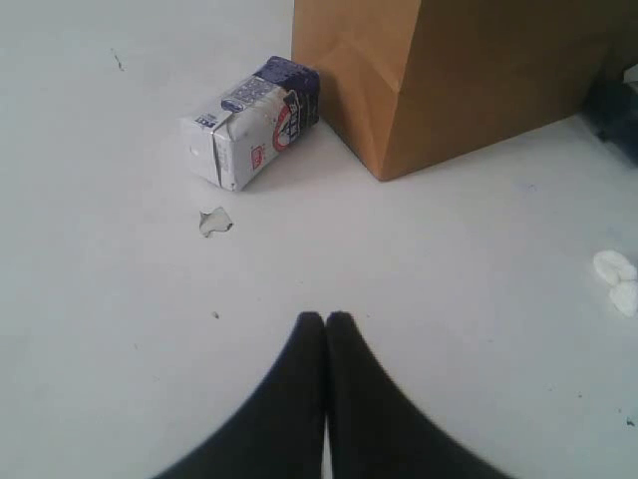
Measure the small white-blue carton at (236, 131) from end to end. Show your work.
Real size ~ 11.0 cm
Edges: (193, 170), (308, 68)
Size in pixels = sqrt((308 - 193)**2 + (170 - 68)**2) = 154 px
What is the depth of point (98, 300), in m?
0.262
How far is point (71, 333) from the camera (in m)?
0.248
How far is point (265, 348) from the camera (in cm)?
24.9
